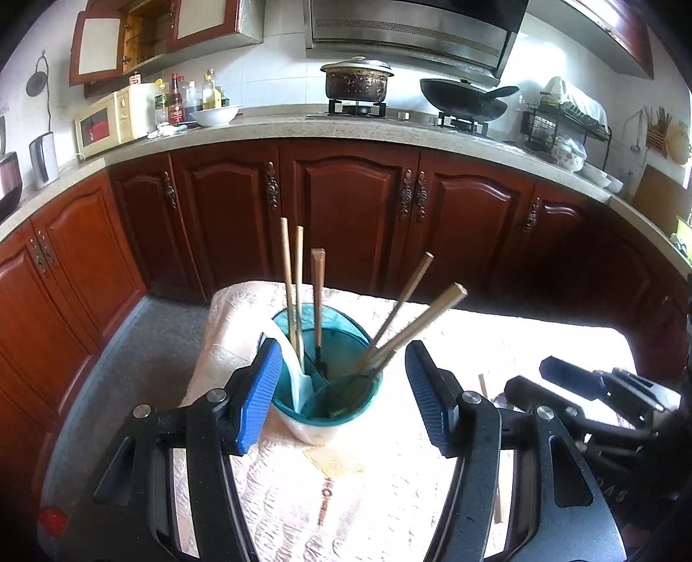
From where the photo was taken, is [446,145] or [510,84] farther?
[510,84]

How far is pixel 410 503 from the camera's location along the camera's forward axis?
0.221 m

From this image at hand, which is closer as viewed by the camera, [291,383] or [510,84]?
[291,383]

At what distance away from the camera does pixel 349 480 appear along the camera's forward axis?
0.247 metres

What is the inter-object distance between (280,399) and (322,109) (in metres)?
1.208

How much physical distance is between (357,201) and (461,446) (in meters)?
0.760

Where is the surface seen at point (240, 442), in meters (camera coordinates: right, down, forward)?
(-0.031, 0.048, 0.066)

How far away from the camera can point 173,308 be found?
1.148m

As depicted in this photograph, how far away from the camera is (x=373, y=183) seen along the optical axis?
2.382ft

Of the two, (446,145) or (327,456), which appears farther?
(446,145)

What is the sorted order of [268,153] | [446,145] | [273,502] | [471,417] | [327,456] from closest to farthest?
[471,417]
[273,502]
[327,456]
[446,145]
[268,153]

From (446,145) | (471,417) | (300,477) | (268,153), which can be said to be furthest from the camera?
(268,153)

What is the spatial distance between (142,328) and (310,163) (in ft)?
3.588

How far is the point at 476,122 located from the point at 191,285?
136.1cm

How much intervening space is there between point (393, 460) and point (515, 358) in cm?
25.7

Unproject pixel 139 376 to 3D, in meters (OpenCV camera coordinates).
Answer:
(-0.860, 0.395, 0.832)

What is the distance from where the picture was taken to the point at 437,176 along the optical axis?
690 millimetres

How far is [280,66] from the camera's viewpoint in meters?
0.918

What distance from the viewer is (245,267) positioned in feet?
3.155

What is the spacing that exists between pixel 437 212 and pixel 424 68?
2.527ft

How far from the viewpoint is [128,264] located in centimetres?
95.7

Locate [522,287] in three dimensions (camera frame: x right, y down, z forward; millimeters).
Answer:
(711, 17, 877)

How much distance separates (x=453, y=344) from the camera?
380 mm
